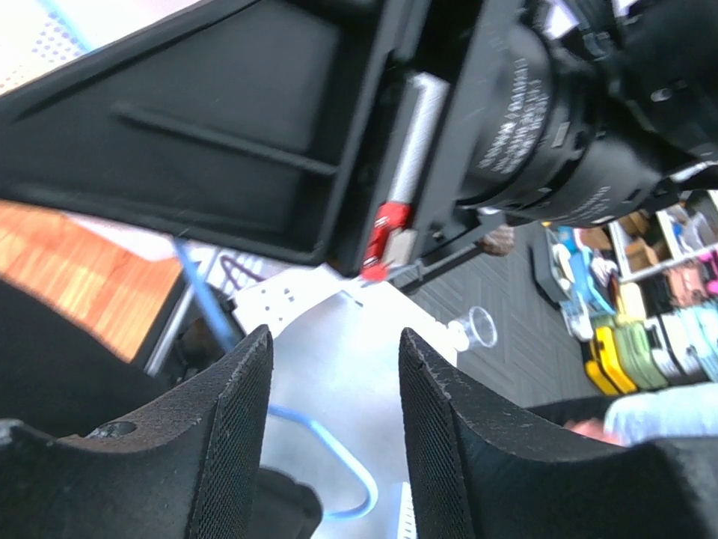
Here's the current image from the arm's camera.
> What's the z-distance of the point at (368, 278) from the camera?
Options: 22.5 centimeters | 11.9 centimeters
11.9 centimeters
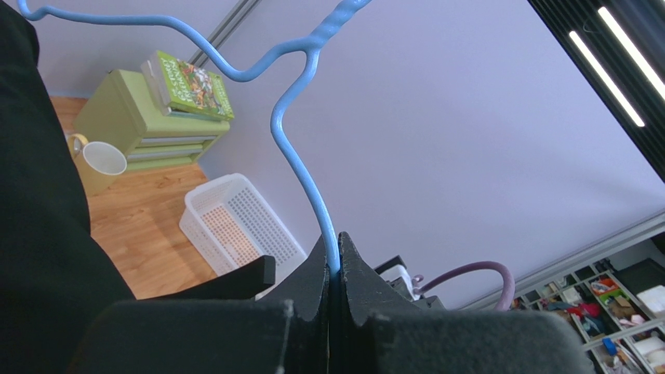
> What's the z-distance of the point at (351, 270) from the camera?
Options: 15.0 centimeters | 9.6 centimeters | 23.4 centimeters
9.6 centimeters
